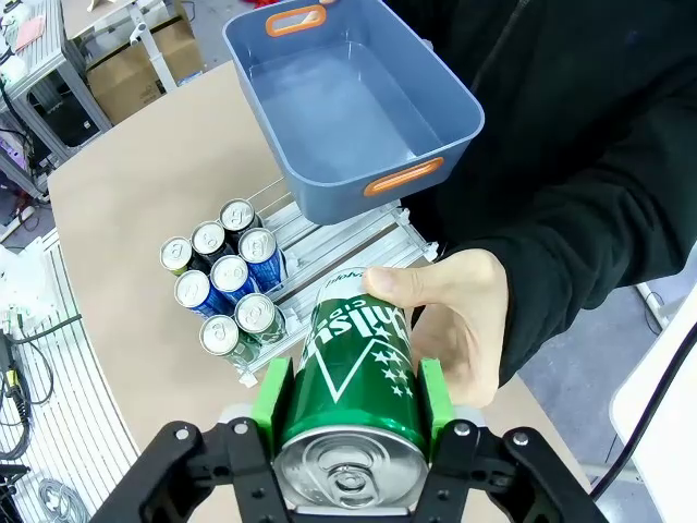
Does nudging the Pepsi can at <194, 293> on its right side, as the camera sees it, move it closer or farther, relative to the green can at <352, 436>?

farther

The arm nudges the green can at <352, 436> directly toward the Pepsi can at <194, 293>. In which image direction does the green can at <352, 436> move, right or left?

left

If the rule is 'grab the Pepsi can at <194, 293> unless it is farther from the camera than the green can at <352, 436>', should the Pepsi can at <194, 293> be grabbed?

no

